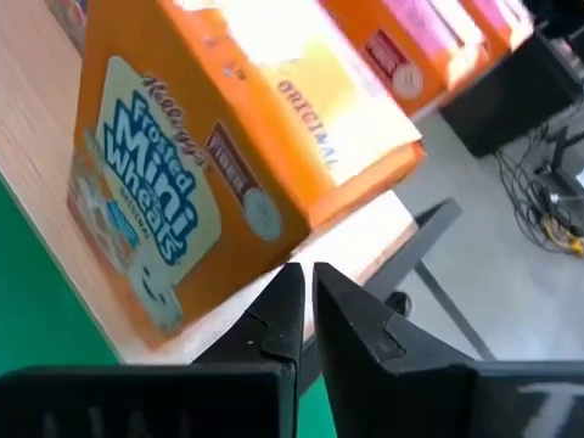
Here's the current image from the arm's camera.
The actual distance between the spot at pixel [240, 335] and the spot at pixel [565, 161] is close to 327.3 centimeters.
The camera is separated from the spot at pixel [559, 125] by 300.3 centimeters.
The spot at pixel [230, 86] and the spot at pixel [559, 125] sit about 362.0 centimeters from each other.
